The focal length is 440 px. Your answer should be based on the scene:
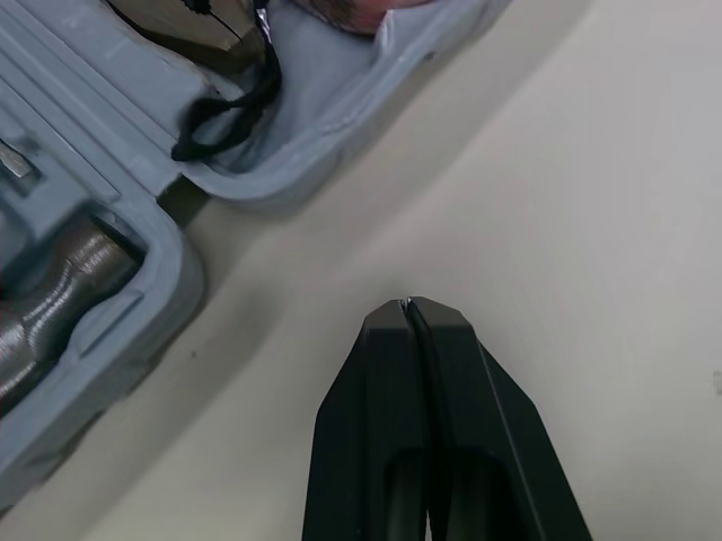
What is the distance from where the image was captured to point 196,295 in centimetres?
10.5

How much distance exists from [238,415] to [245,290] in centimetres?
2.8

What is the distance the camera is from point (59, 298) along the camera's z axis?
3.69 inches

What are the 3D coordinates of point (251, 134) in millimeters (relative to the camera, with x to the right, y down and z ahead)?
(-28, -34, 110)

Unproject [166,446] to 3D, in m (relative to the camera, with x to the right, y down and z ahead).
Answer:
(-0.043, 0.037, 0.097)

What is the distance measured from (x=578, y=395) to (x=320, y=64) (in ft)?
0.331

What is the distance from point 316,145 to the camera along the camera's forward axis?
0.102 meters

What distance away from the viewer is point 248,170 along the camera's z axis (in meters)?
0.110

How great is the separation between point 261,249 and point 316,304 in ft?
0.062

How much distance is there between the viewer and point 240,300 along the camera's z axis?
0.346 ft

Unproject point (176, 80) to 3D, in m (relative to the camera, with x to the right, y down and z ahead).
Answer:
(-0.045, -0.046, 0.107)

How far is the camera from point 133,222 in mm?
95

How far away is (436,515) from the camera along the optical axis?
64 mm

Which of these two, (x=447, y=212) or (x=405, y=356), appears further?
(x=447, y=212)

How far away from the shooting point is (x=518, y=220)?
0.107 metres

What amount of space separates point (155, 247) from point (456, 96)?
0.080 meters

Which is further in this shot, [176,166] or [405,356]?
[176,166]

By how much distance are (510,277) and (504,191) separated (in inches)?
0.85

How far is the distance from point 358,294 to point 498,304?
0.105 ft

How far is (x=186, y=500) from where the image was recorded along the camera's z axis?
0.094 metres
